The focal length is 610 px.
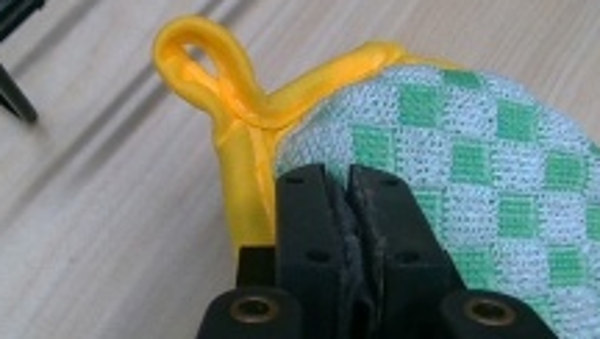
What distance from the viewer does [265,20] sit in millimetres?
188

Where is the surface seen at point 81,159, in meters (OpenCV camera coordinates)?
(-0.060, -0.003, 0.166)

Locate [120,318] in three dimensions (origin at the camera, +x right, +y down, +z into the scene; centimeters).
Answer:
(-4.5, 3.8, 15.1)

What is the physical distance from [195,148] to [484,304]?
11.1cm

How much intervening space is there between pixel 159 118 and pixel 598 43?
5.51 inches

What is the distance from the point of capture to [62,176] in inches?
6.42

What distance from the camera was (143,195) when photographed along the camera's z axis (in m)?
0.16

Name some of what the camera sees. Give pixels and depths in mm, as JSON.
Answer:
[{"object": "pot holder", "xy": [518, 212], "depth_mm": 135}]

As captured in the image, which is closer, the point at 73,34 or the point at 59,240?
the point at 59,240

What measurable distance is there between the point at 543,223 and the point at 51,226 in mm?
123

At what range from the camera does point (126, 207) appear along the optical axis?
0.16 meters

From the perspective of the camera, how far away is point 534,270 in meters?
0.13

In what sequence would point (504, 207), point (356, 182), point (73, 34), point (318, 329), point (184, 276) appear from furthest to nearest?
point (73, 34), point (184, 276), point (504, 207), point (356, 182), point (318, 329)

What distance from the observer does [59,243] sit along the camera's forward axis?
156 millimetres

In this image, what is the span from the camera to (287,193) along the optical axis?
0.337ft

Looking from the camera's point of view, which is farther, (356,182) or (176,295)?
(176,295)

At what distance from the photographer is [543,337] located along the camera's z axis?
0.07 metres

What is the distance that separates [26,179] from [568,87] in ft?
0.53
